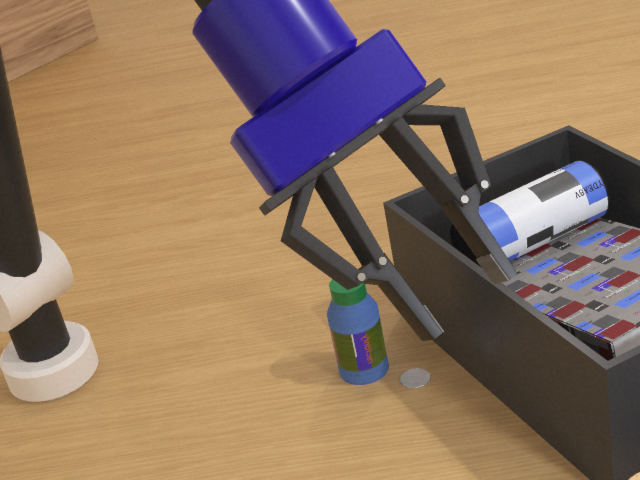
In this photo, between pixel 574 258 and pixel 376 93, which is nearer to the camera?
pixel 376 93

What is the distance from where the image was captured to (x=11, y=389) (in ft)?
3.360

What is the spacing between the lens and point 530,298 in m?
0.880

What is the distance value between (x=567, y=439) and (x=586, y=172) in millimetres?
247

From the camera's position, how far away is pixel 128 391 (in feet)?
3.309

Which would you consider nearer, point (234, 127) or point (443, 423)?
point (443, 423)

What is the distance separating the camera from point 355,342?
36.71 inches

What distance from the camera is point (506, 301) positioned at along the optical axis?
0.827 m

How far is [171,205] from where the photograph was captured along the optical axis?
1.302 meters

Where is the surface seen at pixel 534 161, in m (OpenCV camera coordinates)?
(0.197, -0.072, 1.024)

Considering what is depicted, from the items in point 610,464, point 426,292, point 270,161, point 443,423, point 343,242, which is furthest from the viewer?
point 343,242

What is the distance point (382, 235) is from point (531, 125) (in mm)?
271

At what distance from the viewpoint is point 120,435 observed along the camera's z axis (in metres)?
0.957

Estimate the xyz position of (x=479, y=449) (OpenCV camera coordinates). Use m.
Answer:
(0.123, 0.162, 0.863)

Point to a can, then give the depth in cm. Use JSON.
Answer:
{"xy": [542, 210], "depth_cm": 93.3}

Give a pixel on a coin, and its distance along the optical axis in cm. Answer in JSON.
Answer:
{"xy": [415, 378], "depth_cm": 94.7}

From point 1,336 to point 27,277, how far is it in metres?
0.185

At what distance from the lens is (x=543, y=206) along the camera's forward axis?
0.934m

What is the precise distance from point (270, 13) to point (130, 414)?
1.627 ft
